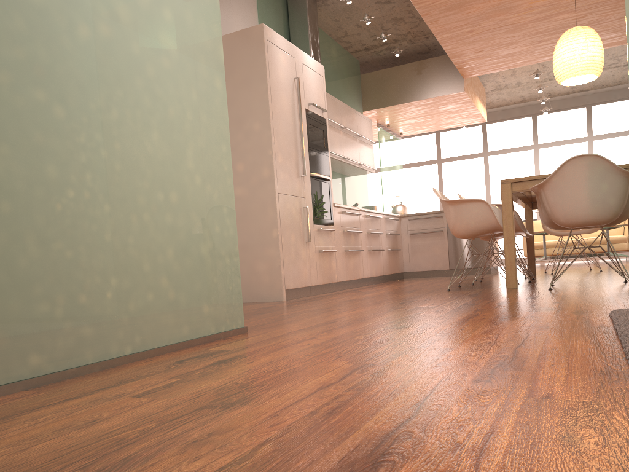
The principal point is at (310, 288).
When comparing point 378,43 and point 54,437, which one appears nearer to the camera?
point 54,437

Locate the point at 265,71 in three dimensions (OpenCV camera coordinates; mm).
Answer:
(-372, -1778, 4444)

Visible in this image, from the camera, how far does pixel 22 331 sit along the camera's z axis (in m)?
1.47

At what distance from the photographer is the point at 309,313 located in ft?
10.5

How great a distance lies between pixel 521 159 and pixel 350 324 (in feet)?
34.4

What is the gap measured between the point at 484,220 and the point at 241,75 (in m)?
2.32

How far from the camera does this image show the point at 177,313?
204cm

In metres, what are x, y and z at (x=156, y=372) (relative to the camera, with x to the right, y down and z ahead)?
(-0.45, 0.25, 1.60)

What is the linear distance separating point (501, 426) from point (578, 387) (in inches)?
12.2

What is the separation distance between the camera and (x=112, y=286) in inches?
69.3

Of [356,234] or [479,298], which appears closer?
[479,298]

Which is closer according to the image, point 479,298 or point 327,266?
point 479,298

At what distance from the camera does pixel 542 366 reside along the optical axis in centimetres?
130

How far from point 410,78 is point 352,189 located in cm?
192

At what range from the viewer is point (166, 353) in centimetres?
196

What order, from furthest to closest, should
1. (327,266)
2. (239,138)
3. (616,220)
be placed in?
(327,266) → (239,138) → (616,220)

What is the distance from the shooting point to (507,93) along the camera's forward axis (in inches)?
423

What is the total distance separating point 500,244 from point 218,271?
1068cm

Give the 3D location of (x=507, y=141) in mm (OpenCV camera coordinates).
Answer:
(4240, -3182, 11690)

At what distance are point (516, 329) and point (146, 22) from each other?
1734 millimetres

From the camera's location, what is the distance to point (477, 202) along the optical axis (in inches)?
164

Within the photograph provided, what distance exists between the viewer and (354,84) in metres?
8.22

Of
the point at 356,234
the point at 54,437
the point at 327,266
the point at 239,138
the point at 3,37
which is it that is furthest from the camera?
the point at 356,234
